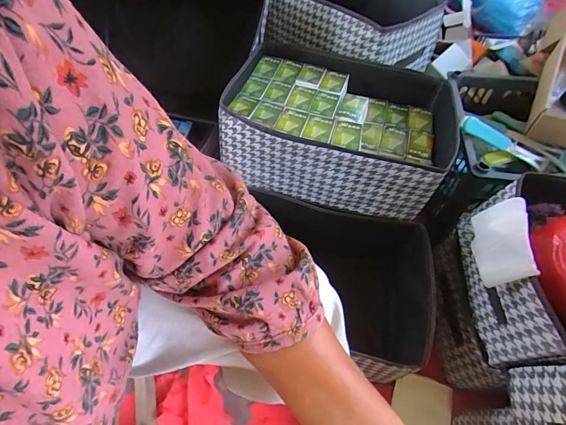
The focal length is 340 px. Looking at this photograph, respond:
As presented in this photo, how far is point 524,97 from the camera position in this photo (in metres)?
0.870

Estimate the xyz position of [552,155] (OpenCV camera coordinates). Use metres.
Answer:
(0.621, -0.131, 0.778)

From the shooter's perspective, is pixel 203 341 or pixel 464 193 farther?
pixel 464 193

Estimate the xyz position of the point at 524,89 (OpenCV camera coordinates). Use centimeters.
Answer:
(61.2, -31.2, 85.5)

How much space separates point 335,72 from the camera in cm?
77.1

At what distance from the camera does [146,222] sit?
0.194m

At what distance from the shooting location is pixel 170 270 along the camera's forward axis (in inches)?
9.34

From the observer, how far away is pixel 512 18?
1.504m

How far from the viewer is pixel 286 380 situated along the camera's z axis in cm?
24.5

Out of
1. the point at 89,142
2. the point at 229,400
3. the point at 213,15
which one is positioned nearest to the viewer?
the point at 89,142

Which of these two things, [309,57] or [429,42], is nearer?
[309,57]

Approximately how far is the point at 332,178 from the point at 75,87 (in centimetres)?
51.6

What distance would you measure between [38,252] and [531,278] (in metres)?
0.552

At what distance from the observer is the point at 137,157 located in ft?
0.586

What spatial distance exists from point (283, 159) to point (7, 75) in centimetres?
51.2

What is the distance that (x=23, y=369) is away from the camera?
157mm

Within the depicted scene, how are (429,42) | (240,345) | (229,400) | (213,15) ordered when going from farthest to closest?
1. (429,42)
2. (213,15)
3. (229,400)
4. (240,345)

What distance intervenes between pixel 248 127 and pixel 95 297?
429mm

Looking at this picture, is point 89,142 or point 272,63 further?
point 272,63

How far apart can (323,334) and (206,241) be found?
11.2 cm

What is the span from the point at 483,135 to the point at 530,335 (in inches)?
16.45

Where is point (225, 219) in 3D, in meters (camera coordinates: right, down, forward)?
(-0.043, 0.006, 0.251)

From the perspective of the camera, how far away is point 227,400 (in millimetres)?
657
